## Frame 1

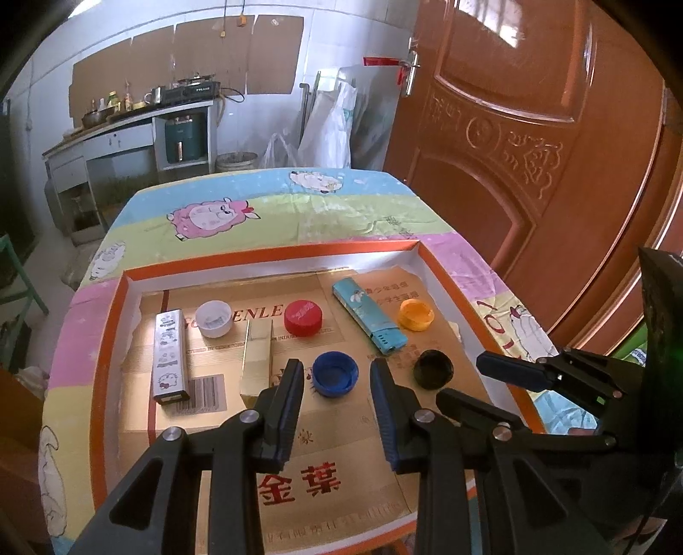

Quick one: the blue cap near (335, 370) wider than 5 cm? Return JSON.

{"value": false}

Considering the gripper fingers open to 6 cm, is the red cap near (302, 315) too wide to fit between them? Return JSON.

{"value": false}

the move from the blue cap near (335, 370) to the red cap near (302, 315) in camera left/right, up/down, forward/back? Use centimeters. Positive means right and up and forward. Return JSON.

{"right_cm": -2.5, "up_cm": 3.6, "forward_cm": 2.6}

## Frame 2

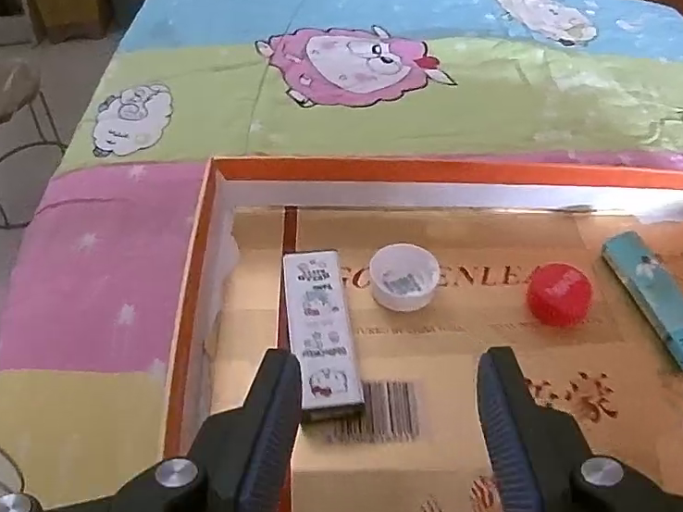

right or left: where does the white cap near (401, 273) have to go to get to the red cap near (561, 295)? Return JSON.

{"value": "right"}

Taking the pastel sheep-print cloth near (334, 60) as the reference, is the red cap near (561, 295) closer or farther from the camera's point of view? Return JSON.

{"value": "closer"}

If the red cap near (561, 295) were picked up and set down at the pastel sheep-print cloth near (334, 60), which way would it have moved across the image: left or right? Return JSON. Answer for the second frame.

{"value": "left"}

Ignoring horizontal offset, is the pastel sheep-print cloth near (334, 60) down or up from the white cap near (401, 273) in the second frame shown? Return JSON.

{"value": "up"}

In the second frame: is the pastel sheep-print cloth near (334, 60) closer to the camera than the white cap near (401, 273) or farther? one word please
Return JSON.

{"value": "farther"}

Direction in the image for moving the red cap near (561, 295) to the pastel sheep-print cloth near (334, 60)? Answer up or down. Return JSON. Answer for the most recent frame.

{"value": "up"}

